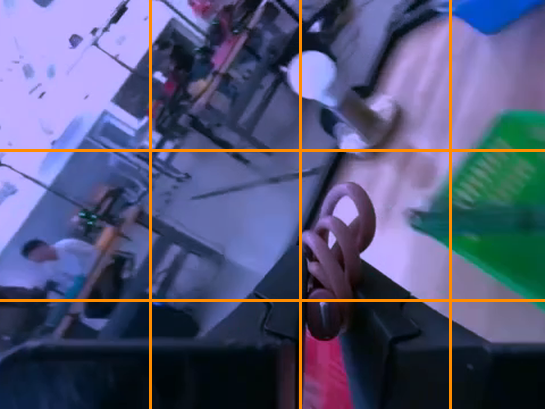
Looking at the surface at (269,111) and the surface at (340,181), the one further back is the surface at (269,111).
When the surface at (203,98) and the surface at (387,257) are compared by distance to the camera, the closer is the surface at (387,257).
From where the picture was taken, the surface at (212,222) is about 3.39 m away.
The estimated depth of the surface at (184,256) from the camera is 3.12 m.
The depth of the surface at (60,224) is 3.02 m.
